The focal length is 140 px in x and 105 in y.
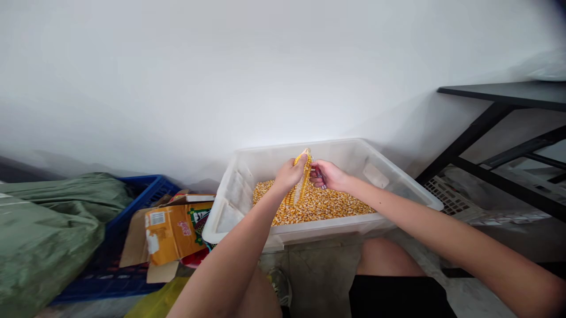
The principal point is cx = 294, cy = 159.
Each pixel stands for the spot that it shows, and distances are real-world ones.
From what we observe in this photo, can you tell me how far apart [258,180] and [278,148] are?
0.266 metres

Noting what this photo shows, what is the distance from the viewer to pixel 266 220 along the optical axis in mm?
244

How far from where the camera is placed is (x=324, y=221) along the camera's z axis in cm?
28.0

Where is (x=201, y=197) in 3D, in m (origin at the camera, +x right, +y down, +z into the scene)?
(-0.356, 0.194, 0.534)

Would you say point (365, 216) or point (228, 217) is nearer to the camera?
point (365, 216)

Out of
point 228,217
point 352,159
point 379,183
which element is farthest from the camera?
point 352,159

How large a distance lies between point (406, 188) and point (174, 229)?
28.02 inches

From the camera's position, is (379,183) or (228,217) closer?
(228,217)

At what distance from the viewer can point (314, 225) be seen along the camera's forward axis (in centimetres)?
27.6

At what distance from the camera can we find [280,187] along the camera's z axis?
0.930ft

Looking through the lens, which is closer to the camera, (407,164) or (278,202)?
(278,202)

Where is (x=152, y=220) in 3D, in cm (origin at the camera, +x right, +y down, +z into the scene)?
(-43.7, 25.2, 43.0)

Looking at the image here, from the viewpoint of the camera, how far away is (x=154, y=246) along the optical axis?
38.9 cm

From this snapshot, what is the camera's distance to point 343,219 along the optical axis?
0.920ft

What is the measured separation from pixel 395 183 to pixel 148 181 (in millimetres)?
1061

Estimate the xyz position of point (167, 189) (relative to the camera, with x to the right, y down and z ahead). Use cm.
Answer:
(-61.2, 19.1, 67.1)

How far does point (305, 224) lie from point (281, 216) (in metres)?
0.242

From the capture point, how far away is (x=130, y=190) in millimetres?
612

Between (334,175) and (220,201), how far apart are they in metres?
0.278

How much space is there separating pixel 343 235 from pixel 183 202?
57.4 cm

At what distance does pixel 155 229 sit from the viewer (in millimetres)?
420

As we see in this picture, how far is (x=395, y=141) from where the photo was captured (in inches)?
24.81

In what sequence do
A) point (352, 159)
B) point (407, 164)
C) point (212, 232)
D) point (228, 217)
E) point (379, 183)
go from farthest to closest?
point (407, 164)
point (352, 159)
point (379, 183)
point (228, 217)
point (212, 232)
